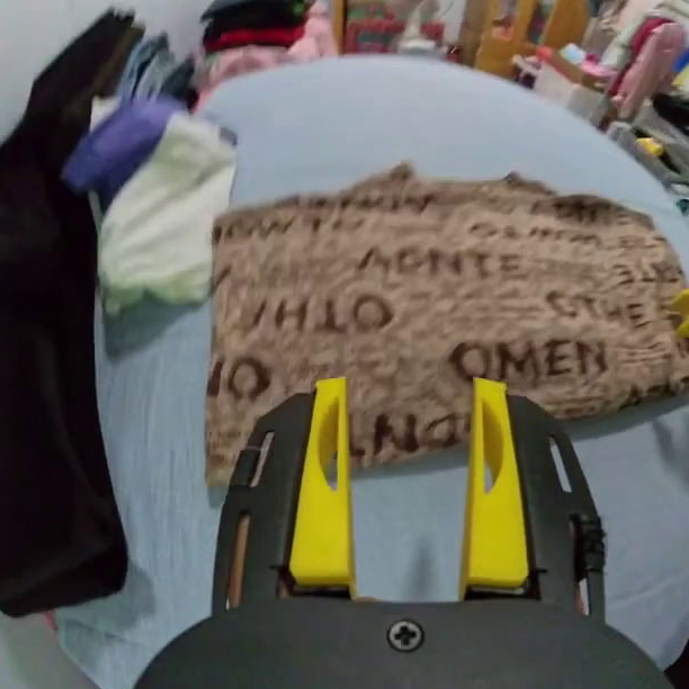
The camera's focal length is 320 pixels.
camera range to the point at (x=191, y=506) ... 26 cm
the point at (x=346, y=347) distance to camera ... 29 cm
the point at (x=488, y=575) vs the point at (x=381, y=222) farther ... The point at (x=381, y=222)
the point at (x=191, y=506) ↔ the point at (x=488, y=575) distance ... 29 cm
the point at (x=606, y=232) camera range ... 35 cm
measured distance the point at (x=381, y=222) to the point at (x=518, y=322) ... 20 cm
